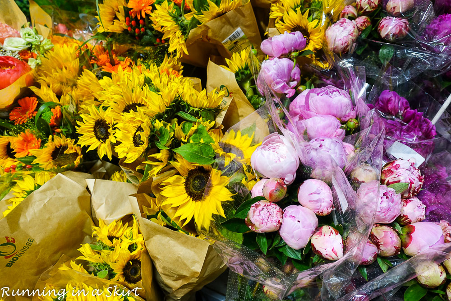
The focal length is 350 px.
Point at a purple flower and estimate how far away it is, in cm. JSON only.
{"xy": [283, 44], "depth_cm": 69.3}
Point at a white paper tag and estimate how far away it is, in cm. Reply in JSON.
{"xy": [405, 153], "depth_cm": 62.2}
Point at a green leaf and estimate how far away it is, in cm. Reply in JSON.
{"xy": [196, 153], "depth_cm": 60.2}
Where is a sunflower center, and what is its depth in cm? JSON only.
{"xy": [196, 182], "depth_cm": 63.8}
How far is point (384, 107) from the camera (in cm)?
64.8
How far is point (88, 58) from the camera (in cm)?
92.3
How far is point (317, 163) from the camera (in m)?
0.527
